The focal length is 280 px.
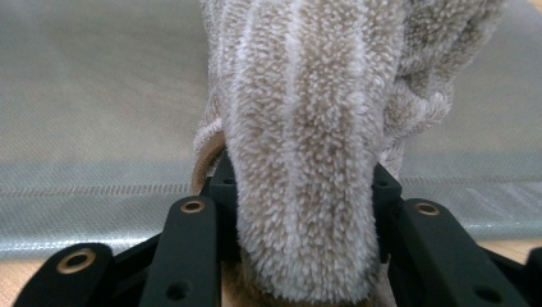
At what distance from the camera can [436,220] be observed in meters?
0.065

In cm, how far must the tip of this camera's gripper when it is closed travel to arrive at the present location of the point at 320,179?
4.5

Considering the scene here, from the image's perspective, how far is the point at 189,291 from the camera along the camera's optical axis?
1.83 inches

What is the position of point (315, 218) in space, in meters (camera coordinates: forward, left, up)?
(0.067, -0.011, -0.016)

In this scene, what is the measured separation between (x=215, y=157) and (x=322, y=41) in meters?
0.053

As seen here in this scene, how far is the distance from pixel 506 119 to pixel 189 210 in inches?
8.44

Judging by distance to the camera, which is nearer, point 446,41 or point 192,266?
point 192,266

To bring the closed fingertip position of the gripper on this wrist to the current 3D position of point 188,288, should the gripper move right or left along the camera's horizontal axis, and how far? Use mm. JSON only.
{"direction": "left", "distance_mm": 23}

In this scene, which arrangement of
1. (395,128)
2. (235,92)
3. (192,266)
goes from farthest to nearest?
(395,128), (235,92), (192,266)

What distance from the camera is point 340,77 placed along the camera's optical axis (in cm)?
6.8

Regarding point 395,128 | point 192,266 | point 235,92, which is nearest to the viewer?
point 192,266

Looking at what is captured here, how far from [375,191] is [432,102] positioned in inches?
1.72

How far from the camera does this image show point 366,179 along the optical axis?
0.225ft

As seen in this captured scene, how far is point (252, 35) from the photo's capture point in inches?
2.89

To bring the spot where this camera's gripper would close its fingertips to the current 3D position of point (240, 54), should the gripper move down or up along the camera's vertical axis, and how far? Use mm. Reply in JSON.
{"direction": "up", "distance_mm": 33}

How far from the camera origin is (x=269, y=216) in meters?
0.069

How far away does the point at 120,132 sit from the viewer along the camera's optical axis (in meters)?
0.167

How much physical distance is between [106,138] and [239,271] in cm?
13.4

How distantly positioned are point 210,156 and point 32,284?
0.189 ft

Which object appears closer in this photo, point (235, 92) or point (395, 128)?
point (235, 92)

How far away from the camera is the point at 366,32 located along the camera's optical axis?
69mm

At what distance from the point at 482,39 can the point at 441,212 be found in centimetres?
5.3

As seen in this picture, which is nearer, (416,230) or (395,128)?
(416,230)

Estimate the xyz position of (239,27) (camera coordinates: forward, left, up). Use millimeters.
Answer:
(77, 9, 35)

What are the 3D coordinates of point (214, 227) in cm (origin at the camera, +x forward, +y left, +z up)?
(6.3, 1.3, -1.7)

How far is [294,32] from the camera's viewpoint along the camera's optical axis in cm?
7.0

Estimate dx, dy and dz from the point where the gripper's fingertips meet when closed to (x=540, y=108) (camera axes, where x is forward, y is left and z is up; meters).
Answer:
(0.075, -0.174, 0.037)
